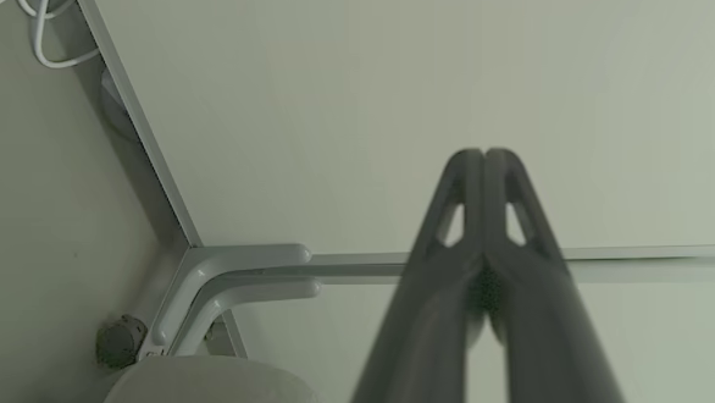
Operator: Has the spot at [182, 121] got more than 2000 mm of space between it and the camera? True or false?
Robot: false
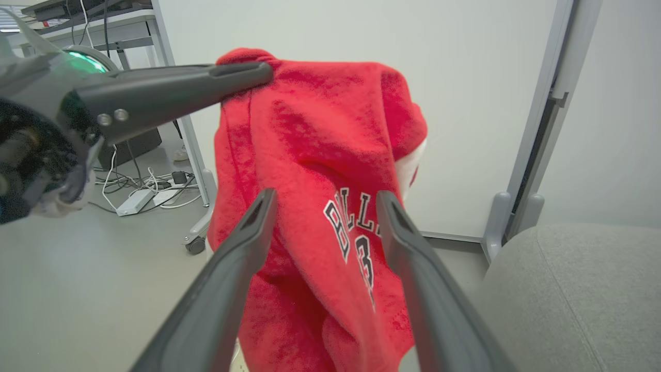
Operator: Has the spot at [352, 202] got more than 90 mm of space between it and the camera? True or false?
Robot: true
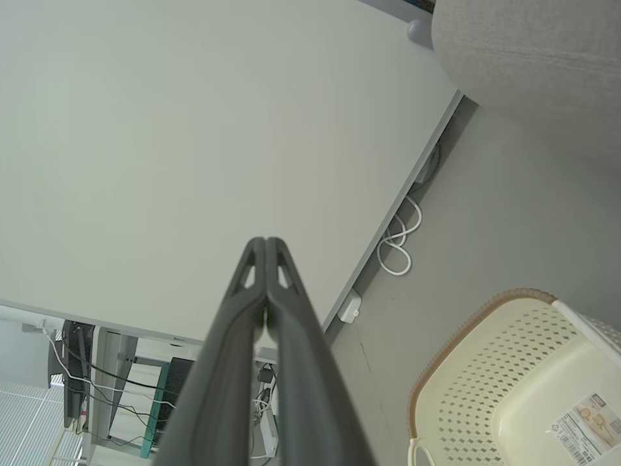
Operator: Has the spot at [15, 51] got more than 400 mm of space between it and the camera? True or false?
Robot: true
